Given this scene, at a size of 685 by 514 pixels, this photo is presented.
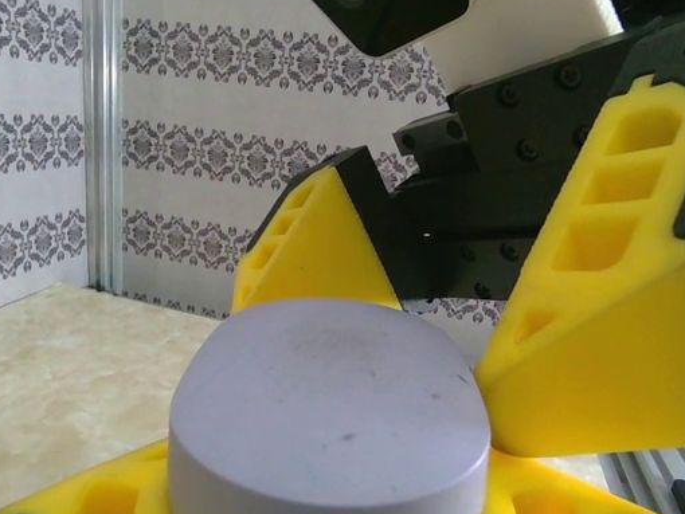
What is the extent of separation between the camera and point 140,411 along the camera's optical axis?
478mm

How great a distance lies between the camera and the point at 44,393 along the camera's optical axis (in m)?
0.48

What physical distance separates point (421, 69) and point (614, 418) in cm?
62.7

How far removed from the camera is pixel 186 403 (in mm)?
60

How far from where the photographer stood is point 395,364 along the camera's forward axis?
6.9cm

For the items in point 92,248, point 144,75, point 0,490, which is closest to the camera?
point 0,490

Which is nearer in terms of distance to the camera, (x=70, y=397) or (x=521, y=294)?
(x=521, y=294)

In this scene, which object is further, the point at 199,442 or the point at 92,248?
the point at 92,248

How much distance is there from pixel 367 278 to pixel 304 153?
56.0 centimetres

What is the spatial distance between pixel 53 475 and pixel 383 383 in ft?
1.37

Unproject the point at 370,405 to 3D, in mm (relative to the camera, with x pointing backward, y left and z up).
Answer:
(-60, -3, -17)

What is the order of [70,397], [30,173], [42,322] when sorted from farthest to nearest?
[30,173] → [42,322] → [70,397]

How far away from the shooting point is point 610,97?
9.8 centimetres

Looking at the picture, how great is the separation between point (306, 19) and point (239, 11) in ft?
0.30

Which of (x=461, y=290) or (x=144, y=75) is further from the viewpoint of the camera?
(x=144, y=75)

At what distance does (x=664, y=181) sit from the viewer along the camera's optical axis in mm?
76

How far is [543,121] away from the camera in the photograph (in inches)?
5.24

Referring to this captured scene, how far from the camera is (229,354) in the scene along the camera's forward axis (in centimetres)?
6.9

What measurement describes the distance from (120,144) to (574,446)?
0.81m

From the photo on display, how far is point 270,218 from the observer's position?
0.563 ft

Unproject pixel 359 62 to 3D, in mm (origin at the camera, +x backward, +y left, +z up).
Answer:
(-662, -20, 241)

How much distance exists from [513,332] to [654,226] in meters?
0.02

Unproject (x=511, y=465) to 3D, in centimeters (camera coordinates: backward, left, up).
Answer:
(-7.5, -2.4, -2.9)
